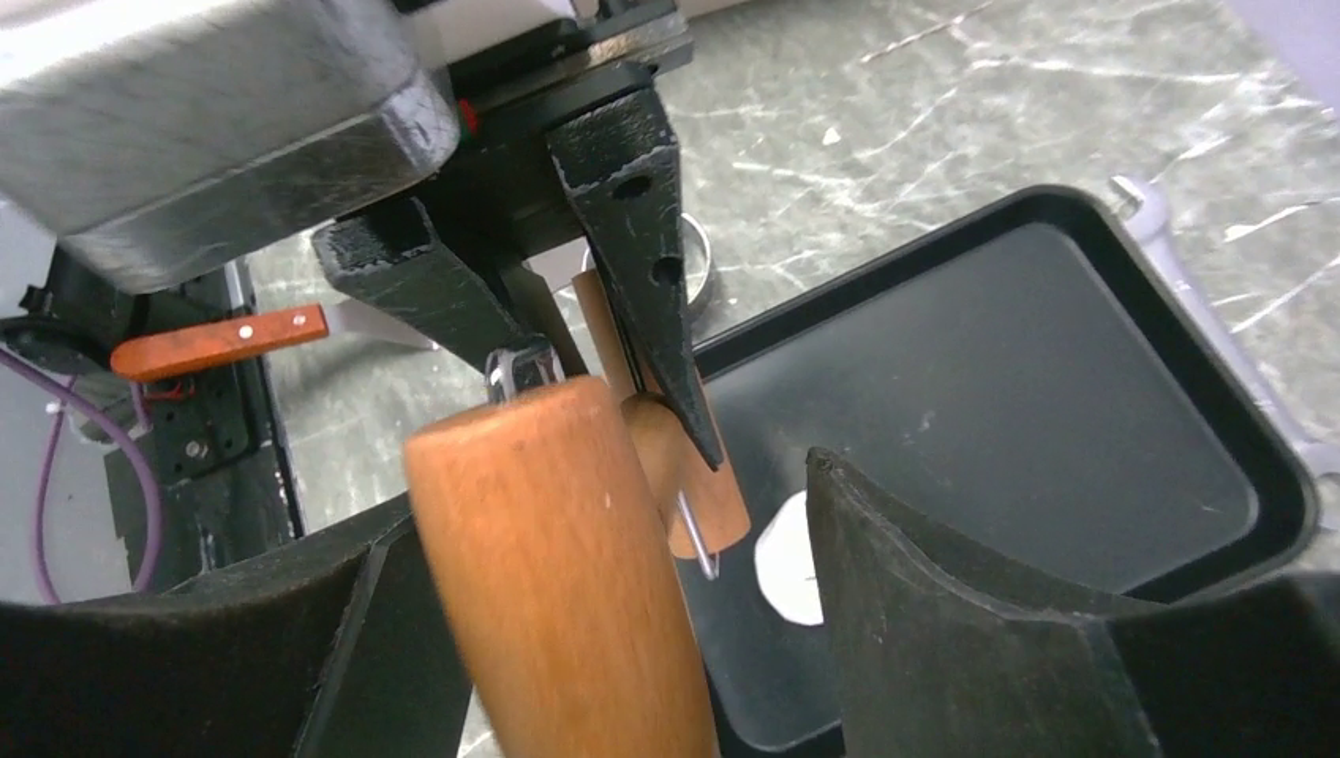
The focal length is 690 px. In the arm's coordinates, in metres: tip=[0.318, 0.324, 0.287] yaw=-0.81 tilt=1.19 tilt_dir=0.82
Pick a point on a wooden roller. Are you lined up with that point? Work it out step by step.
Wooden roller: at (710, 485)
Going straight down, the gripper lands at: (656, 461)
Gap right in the image: about 0.003 m
Gap up in the image: about 0.005 m (as if seen from straight overhead; perspective puts the point's pixel below the landing spot)
Image right, in the arm's axes = (cos(yaw), sin(yaw)) = (cos(-0.81), sin(-0.81)) = (0.689, -0.724)
Image up, in the arm's axes = (-sin(yaw), cos(yaw)) = (0.724, 0.689)
Move = gap right * image right + gap up * image up = 0.003 * (0.689, -0.724) + 0.005 * (0.724, 0.689) = (0.006, 0.001) m
Target = tip + move = (0.318, 0.324) + (0.006, 0.001) = (0.324, 0.325) m
Length of the move = sqrt(0.006^2 + 0.001^2) = 0.006 m
Lined up (within 0.02 m)? 0.006 < 0.02, so yes
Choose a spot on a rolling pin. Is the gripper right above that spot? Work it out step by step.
Rolling pin: at (542, 536)
Going straight down, the gripper lands at: (656, 461)
Gap right in the image: about -0.004 m
Gap up in the image: about -0.021 m
Image right, in the arm's axes = (cos(yaw), sin(yaw)) = (cos(-0.81), sin(-0.81)) = (0.689, -0.724)
Image up, in the arm's axes = (-sin(yaw), cos(yaw)) = (0.724, 0.689)
Move = gap right * image right + gap up * image up = -0.004 * (0.689, -0.724) + (-0.021) * (0.724, 0.689) = (-0.018, -0.012) m
Target = tip + move = (0.318, 0.324) + (-0.018, -0.012) = (0.300, 0.312) m
Length of the move = sqrt((-0.018)^2 + (-0.012)^2) = 0.022 m
Lined up (within 0.02 m)? 0.022 >= 0.02, so no
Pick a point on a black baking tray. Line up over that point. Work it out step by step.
Black baking tray: at (1007, 375)
Going straight down, the gripper lands at: (656, 461)
Gap right in the image: about 0.155 m
Gap up in the image: about 0.099 m
Image right, in the arm's axes = (cos(yaw), sin(yaw)) = (cos(-0.81), sin(-0.81)) = (0.689, -0.724)
Image up, in the arm's axes = (-sin(yaw), cos(yaw)) = (0.724, 0.689)
Move = gap right * image right + gap up * image up = 0.155 * (0.689, -0.724) + 0.099 * (0.724, 0.689) = (0.178, -0.044) m
Target = tip + move = (0.318, 0.324) + (0.178, -0.044) = (0.496, 0.280) m
Length of the move = sqrt(0.178^2 + (-0.044)^2) = 0.183 m
Lined up before moving (within 0.02 m)? 0.183 >= 0.02, so no
